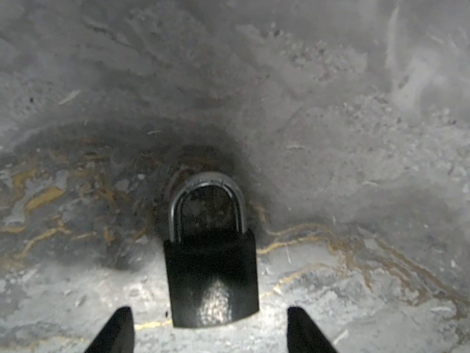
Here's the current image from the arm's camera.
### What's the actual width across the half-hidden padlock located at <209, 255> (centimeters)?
Somewhere near 3.1 cm.

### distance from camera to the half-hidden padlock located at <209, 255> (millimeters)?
101 mm.

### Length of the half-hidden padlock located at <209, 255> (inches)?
About 2.0 in, I think.

